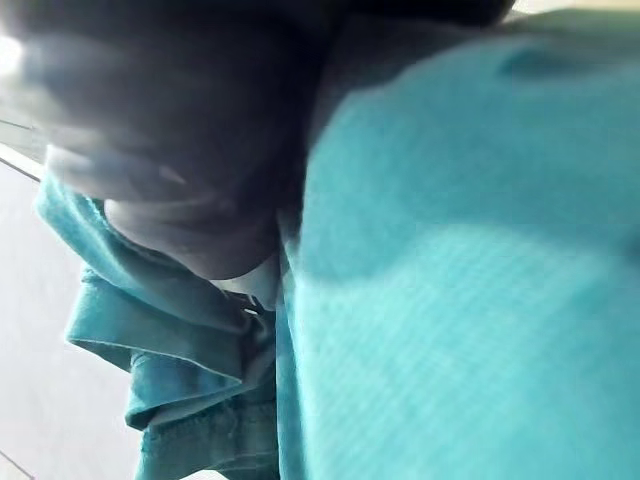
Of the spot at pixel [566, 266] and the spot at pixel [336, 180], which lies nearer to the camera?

the spot at pixel [566, 266]

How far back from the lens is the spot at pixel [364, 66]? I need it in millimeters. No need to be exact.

51 mm

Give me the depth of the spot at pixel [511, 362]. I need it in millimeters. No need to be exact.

36 mm

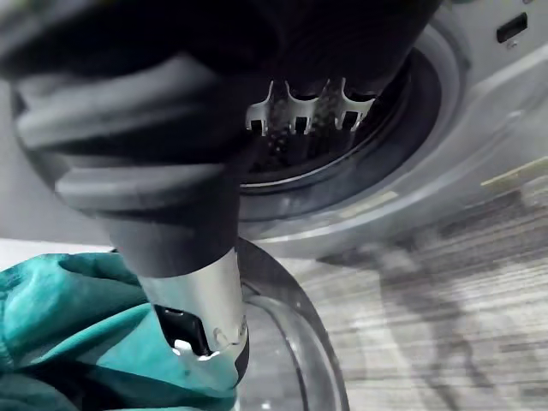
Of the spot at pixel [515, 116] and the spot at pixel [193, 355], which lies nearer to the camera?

the spot at pixel [193, 355]

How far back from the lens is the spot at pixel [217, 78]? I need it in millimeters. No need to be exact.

46 mm

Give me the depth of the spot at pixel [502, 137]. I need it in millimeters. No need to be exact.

291 mm

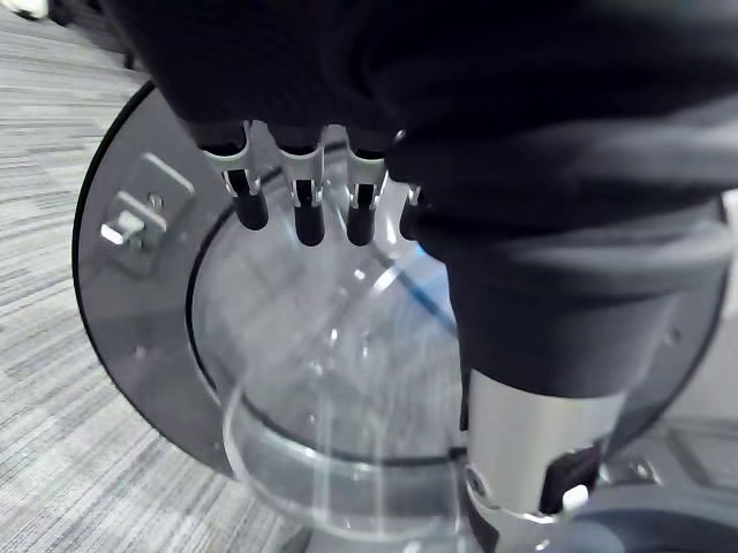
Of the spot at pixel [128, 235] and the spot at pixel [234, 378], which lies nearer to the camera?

the spot at pixel [128, 235]

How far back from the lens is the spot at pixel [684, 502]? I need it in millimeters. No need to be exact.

244 mm

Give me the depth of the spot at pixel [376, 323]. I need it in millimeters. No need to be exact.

249 mm

